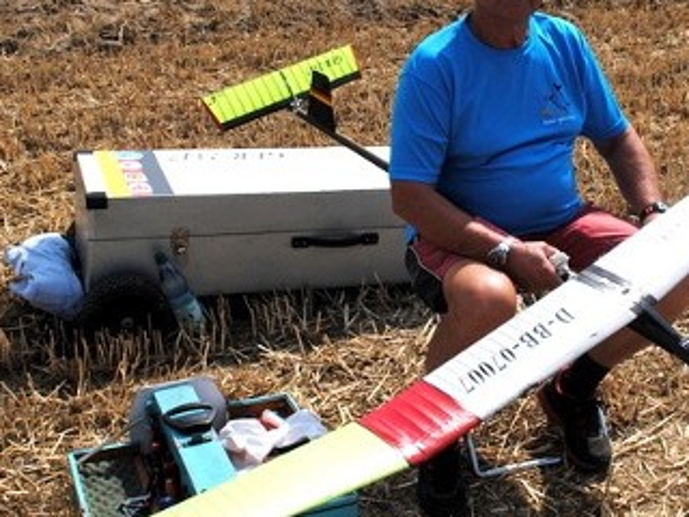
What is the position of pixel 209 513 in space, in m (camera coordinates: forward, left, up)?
(2.53, 0.30, -0.57)

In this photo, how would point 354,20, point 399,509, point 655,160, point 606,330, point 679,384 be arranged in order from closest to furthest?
point 606,330 → point 399,509 → point 679,384 → point 655,160 → point 354,20

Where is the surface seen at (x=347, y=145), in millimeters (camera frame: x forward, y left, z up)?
(4429, -15, 454)

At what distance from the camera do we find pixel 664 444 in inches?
153

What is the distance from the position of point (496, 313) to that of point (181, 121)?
13.6ft

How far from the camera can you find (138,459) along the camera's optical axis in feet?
11.7

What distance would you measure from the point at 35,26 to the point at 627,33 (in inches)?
190

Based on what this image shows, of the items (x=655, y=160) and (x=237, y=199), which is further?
(x=655, y=160)

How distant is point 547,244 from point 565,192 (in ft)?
0.86

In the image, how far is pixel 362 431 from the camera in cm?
275

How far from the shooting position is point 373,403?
4184 millimetres

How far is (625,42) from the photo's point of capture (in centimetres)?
886

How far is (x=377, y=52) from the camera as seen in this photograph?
8527mm

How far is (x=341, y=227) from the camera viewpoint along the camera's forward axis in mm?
4767

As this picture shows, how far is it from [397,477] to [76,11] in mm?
6642

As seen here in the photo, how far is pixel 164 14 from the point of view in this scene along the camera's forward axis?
9313 mm

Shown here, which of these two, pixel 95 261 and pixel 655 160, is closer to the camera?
pixel 95 261

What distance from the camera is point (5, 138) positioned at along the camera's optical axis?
6512mm

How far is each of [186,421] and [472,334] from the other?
2.90 feet

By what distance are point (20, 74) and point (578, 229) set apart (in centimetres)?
524

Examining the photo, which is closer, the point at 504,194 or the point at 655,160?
the point at 504,194

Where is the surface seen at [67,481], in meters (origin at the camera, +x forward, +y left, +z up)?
(3.74, 0.91, -0.73)

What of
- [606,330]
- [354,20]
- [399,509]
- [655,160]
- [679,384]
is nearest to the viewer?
[606,330]
